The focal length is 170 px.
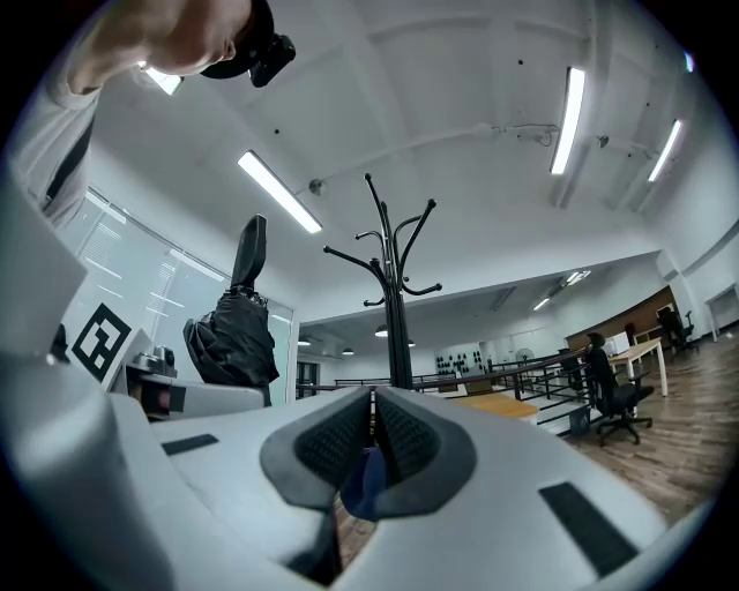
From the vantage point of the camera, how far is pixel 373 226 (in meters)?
3.18

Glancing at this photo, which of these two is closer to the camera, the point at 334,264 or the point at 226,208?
the point at 226,208

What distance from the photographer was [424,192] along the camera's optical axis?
2.58 meters

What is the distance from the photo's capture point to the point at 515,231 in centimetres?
252.4

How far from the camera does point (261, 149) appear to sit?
1.77 metres

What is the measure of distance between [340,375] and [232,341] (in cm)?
669.3

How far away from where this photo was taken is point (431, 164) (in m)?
2.17

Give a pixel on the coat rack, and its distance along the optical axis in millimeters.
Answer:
(396, 301), 454 millimeters

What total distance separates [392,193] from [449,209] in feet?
3.63

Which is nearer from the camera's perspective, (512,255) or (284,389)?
(512,255)

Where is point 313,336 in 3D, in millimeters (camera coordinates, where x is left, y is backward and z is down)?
(2038, -5888, 1387)

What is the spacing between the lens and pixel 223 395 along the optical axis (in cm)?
10.1

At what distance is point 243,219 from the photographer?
2.59m

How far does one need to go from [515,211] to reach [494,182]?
81.9 centimetres

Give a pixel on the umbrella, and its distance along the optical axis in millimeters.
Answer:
(236, 328), 142 millimeters

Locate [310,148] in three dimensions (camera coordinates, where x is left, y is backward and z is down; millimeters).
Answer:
(850, -1908, -2068)

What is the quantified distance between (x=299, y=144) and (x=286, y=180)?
609 millimetres

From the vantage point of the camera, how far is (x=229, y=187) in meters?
2.03

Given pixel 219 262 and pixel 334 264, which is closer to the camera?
pixel 219 262
